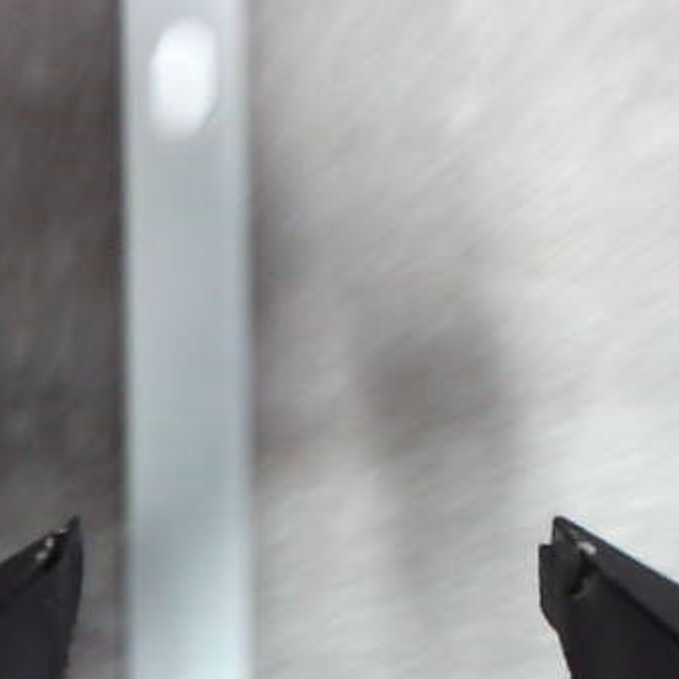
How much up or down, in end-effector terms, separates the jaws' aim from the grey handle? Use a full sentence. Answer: According to the wrist camera, the grey handle sits relative to the claw's center line at 1.6 cm up.
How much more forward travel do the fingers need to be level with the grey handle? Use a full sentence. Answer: For the fingertips to be even with the grey handle, the arm must advance 3.3 cm.
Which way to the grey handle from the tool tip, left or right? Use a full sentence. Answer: Measured against the claw, the grey handle lies left.
